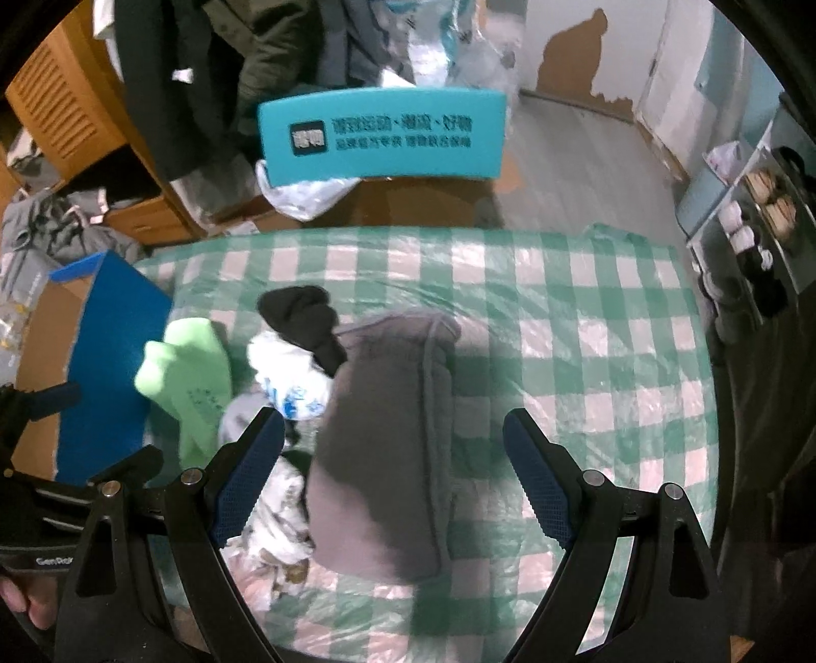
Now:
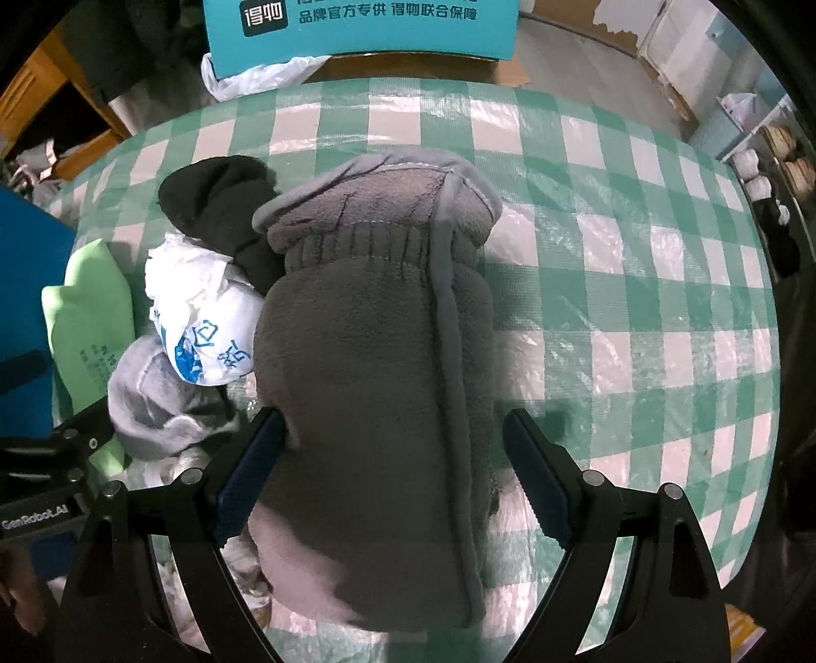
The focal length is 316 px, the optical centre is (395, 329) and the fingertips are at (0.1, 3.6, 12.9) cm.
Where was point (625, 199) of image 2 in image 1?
[559, 303]
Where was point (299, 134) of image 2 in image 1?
[343, 267]
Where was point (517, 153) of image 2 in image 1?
[481, 282]
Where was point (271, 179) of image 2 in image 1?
[327, 299]
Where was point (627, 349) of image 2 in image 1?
[552, 406]
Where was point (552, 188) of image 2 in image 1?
[503, 305]
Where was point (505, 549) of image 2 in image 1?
[470, 532]
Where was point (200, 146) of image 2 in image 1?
[274, 263]
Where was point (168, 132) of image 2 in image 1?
[247, 244]
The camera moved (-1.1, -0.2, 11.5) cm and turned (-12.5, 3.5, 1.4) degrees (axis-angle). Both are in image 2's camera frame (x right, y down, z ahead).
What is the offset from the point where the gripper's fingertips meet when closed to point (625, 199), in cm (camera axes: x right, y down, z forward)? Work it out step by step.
Match in image 1: (559, 303)
Lens distortion: too large to triangulate
Estimated depth ≈ 14.9 cm
Right of the camera ≈ 14.7 cm
Down from the camera ≈ -8.4 cm
Offset = (right, down, depth) − fingertips = (14.7, -8.4, 14.9) − (0.1, 3.6, 12.9) = (14.6, -12.0, 2.0) cm
If I closed now, would that point be between the fingertips? no
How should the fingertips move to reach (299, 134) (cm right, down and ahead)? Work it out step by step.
Match in image 1: (343, 267)
Lens distortion: too large to triangulate
Estimated depth ≈ 15.5 cm
Right of the camera ≈ -5.7 cm
Down from the camera ≈ -11.6 cm
Offset = (right, down, depth) − fingertips = (-5.7, -11.6, 15.5) − (0.1, 3.6, 12.9) = (-5.8, -15.2, 2.6) cm
If I closed now, would that point be between the fingertips? no
